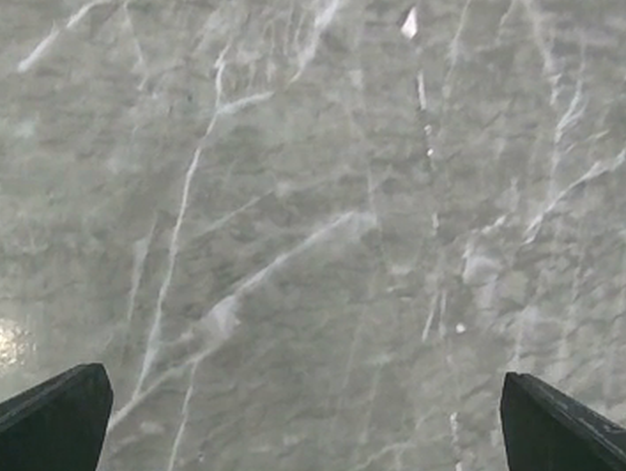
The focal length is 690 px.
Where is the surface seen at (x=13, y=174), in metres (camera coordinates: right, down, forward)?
(-0.119, -0.024, 0.280)

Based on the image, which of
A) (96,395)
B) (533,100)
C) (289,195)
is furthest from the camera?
(533,100)

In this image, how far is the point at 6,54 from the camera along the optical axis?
292 millimetres

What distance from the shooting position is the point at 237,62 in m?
0.333

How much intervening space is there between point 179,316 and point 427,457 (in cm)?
13.3

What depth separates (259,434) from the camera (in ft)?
0.950

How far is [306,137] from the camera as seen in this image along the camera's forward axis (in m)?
0.337

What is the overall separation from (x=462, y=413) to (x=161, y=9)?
0.772ft

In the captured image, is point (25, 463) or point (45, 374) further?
point (45, 374)

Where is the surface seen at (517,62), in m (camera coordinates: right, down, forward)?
(0.117, -0.098, 0.403)

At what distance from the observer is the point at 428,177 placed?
359 mm

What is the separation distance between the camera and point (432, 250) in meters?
0.347

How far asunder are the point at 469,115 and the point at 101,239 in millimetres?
206

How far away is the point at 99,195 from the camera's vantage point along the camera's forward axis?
0.291m

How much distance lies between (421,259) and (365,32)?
0.397ft

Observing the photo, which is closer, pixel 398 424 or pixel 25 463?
pixel 25 463

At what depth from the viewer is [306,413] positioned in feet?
0.984

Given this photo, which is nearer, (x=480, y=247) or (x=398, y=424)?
(x=398, y=424)

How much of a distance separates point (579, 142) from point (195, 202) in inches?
9.19

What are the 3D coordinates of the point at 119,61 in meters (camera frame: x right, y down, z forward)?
(-0.084, -0.075, 0.310)

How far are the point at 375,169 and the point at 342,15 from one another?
0.082m

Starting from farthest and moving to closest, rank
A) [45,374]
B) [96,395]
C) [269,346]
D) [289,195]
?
1. [289,195]
2. [269,346]
3. [45,374]
4. [96,395]

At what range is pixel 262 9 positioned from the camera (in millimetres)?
346
